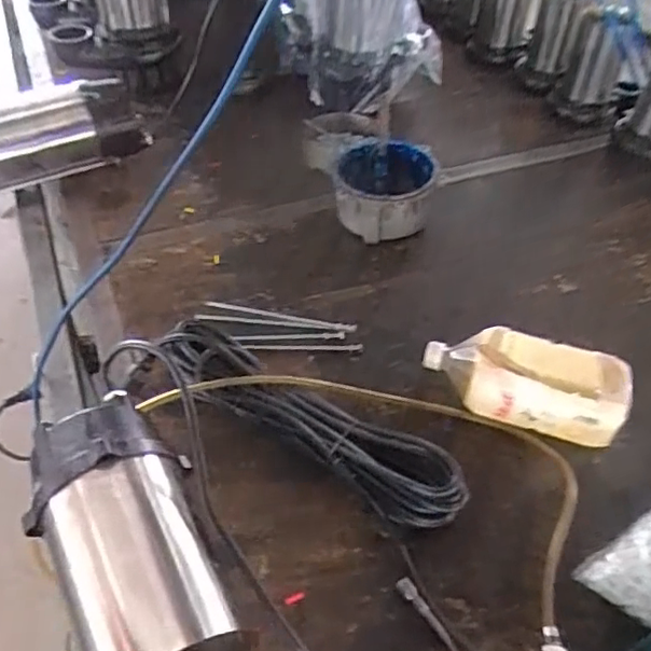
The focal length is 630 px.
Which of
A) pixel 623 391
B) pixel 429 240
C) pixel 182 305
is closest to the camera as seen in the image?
pixel 623 391

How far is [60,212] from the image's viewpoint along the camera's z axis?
0.935 metres

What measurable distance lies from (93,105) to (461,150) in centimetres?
60.9

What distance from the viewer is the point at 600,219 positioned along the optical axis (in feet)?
3.224

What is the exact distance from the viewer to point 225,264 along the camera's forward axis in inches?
34.97

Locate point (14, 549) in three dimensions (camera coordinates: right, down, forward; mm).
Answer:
(-745, 536, 1496)

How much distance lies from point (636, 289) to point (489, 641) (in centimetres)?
54.2

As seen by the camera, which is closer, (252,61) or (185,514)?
(185,514)

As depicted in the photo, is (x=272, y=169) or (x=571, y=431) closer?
(x=571, y=431)

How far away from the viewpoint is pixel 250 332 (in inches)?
30.62

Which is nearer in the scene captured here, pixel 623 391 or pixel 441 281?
pixel 623 391

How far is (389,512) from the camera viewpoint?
23.77 inches

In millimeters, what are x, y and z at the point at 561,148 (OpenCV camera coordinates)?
(422, -318, 1142)

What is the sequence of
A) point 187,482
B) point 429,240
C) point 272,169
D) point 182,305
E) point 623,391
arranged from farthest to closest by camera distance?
point 272,169, point 429,240, point 182,305, point 623,391, point 187,482

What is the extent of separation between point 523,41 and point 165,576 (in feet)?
4.132

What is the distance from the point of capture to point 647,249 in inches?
36.76

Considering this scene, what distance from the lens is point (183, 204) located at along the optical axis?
97.7 cm

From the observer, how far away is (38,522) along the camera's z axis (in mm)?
515

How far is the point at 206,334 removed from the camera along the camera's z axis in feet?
2.285

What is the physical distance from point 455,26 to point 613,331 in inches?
37.95

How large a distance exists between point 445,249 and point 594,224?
0.841ft

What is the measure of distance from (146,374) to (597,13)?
96.6cm

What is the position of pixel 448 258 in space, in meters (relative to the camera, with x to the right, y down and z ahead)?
(0.173, -0.094, 0.890)
